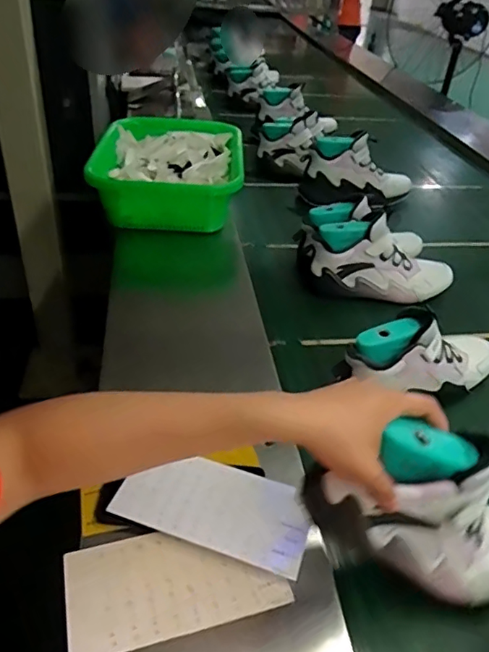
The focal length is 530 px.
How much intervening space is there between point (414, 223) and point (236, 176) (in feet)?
1.626

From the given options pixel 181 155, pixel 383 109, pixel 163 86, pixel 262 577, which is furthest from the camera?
pixel 383 109

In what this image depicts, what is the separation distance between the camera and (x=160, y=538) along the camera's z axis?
51.7 centimetres

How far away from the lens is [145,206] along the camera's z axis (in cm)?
98.5

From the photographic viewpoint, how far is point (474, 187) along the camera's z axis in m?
1.354

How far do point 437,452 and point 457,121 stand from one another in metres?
2.503

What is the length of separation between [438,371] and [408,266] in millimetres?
283

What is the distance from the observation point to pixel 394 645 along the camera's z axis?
0.476 m

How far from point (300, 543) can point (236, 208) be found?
0.959 meters

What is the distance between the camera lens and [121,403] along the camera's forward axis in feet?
1.338

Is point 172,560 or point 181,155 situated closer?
point 172,560

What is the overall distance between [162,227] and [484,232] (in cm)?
80.5

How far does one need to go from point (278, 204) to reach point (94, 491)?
0.894m

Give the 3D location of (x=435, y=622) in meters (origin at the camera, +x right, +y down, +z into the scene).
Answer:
(0.177, 0.275, 0.498)

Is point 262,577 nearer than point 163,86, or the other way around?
point 262,577

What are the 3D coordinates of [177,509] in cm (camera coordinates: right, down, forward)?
(-6.7, 18.2, 53.1)

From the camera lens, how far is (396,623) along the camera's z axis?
1.606ft

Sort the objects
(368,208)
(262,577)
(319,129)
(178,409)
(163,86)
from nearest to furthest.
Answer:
(178,409)
(262,577)
(368,208)
(319,129)
(163,86)

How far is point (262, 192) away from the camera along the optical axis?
1317 mm

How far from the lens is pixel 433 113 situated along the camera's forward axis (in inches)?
96.42

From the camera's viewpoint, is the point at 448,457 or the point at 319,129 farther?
the point at 319,129

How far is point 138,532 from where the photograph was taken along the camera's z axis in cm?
52.0

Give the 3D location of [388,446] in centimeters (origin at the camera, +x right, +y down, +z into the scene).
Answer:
(11.4, 9.6, 42.4)
